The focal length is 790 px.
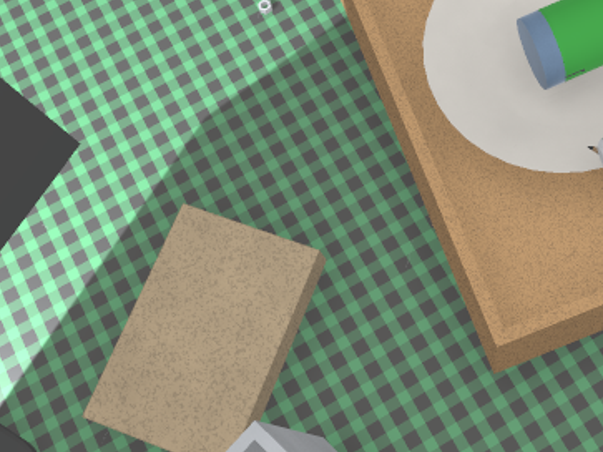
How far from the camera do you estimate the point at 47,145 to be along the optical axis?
549 millimetres

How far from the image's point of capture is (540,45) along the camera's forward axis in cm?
54.0

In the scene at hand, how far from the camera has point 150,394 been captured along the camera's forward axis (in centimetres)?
55.9

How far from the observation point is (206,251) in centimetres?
58.3

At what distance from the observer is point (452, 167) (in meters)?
0.59
